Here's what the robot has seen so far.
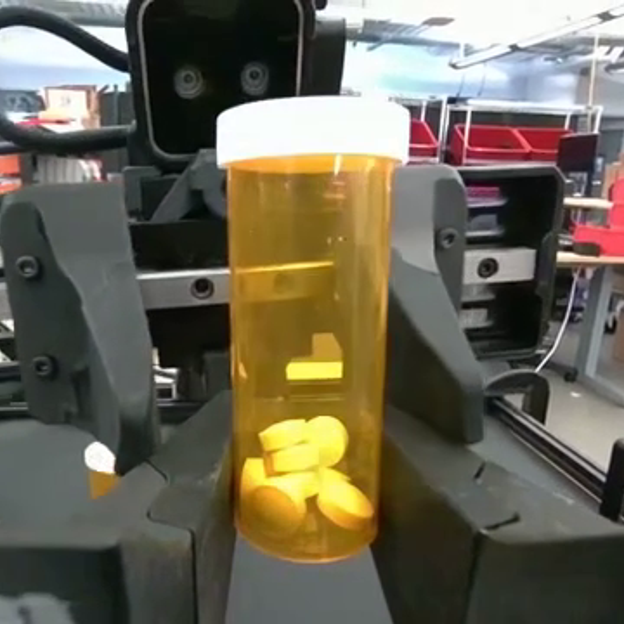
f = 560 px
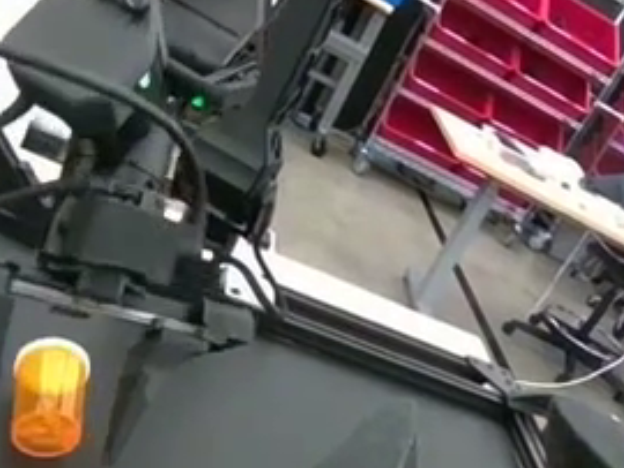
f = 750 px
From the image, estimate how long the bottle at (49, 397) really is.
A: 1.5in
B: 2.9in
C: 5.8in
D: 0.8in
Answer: B
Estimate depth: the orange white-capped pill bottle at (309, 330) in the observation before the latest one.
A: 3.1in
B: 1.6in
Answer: A
